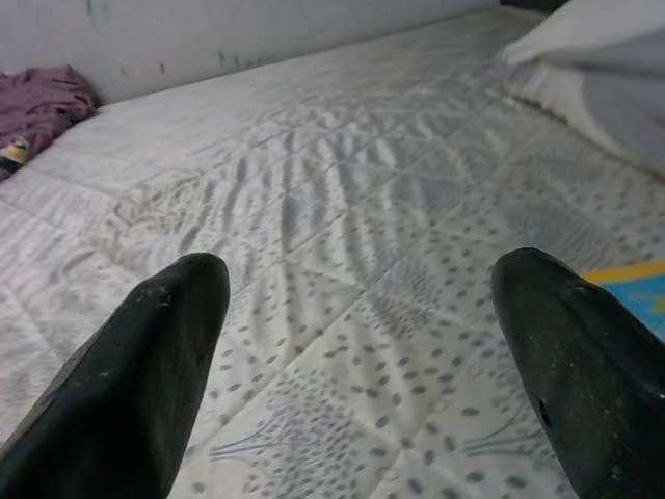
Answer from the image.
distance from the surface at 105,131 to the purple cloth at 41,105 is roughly 27.4 centimeters
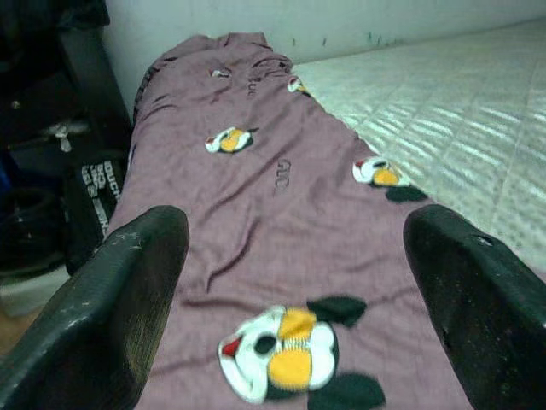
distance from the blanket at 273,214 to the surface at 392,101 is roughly 53.2 centimeters
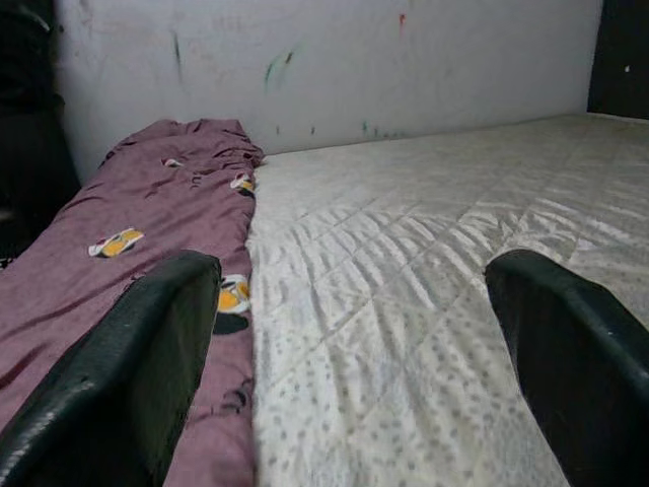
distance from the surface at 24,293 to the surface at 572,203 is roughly 90.6 centimeters
